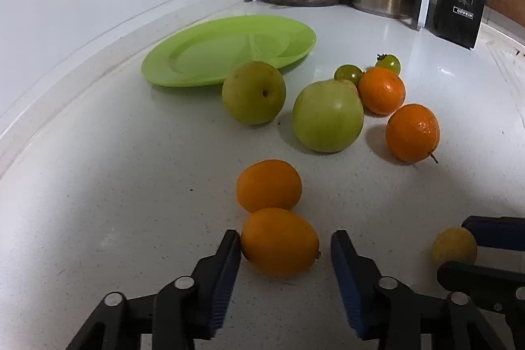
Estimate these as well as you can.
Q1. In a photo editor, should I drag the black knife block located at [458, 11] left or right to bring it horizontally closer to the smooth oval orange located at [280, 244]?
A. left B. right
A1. A.

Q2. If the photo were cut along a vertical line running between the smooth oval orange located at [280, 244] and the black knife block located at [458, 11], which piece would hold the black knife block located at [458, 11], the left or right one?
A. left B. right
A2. B.

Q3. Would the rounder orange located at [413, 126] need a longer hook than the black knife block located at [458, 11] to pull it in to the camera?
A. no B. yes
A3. A.

